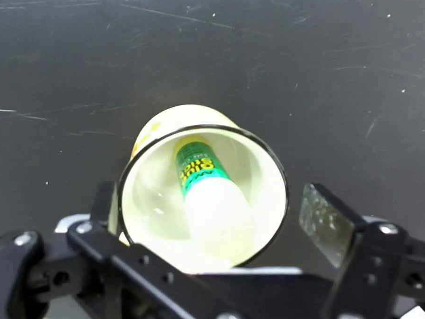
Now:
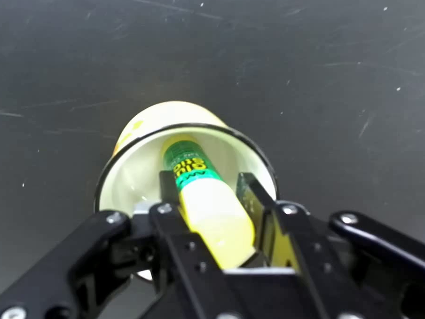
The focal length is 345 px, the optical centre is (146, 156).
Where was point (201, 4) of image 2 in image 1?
[213, 14]
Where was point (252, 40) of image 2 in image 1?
[261, 47]
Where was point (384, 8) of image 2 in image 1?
[388, 14]
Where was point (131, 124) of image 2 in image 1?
[149, 126]
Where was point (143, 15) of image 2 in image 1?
[159, 25]
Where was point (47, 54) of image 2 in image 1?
[69, 62]
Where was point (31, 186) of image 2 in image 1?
[53, 185]
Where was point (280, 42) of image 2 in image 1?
[288, 48]
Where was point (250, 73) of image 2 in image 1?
[260, 78]
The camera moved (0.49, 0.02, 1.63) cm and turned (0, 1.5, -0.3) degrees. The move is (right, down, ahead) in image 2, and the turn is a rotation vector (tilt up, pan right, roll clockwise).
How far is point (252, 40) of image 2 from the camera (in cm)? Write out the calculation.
Same point in image 1: (261, 47)
Lens distortion: small
Without the rotation = (261, 47) rotated by (0, -1.5, 0.3) degrees = (252, 48)
Disparity in y = 48 - 40 = 8 px, too small to triangulate
Depth by eye ~ 23.3 cm
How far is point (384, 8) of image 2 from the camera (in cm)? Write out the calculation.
Same point in image 1: (388, 14)
Lens distortion: small
Without the rotation = (388, 14) rotated by (0, -1.5, 0.3) degrees = (375, 18)
Disparity in y = 18 - 8 = 10 px
Pixels from centre = 18 - 156 = -138 px
Depth = (focal length * move down - pixels from centre * move ahead) / disparity = (345 * 0.02 - (-138) * 1.63) / 10 = (6.9 - (-224.94)) / 10 = 231.84 / 10 = 23.2 cm
